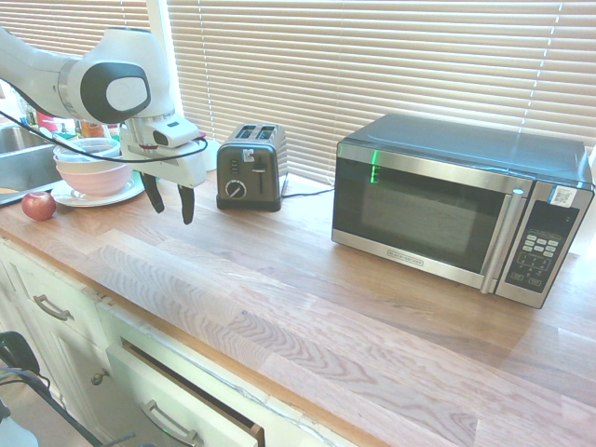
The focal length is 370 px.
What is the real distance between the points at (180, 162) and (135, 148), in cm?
12.4
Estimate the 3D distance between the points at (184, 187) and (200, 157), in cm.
7.0
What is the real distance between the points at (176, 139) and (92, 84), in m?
0.14
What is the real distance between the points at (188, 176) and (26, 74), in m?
0.26
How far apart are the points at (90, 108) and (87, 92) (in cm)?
2.1
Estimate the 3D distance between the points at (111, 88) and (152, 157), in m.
0.18
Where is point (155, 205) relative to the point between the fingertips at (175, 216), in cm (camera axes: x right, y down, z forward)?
-4.1, -2.3, 0.0
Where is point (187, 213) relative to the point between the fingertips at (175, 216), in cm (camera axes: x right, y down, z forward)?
3.8, -0.5, -4.3
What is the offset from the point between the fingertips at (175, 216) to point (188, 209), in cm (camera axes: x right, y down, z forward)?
4.1, -1.2, -4.6
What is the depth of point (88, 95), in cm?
50.2
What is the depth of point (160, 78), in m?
0.60
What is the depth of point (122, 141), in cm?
70.5
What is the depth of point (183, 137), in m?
0.62
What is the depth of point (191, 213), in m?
0.73
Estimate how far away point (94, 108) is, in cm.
51.3
